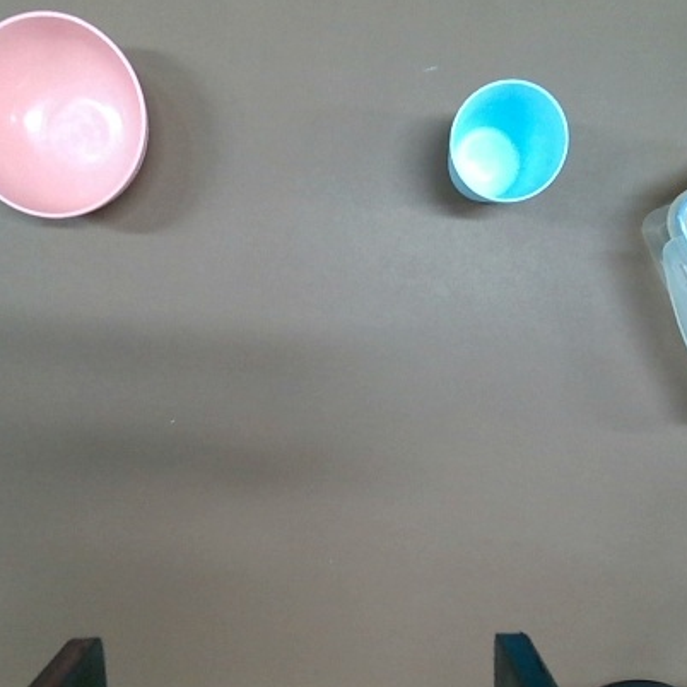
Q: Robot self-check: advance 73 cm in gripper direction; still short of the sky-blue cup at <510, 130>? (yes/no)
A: no
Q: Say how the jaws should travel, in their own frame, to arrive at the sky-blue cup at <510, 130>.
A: right by 5.4 in, then up by 8.8 in, then forward by 13.9 in
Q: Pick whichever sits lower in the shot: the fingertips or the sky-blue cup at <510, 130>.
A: the fingertips
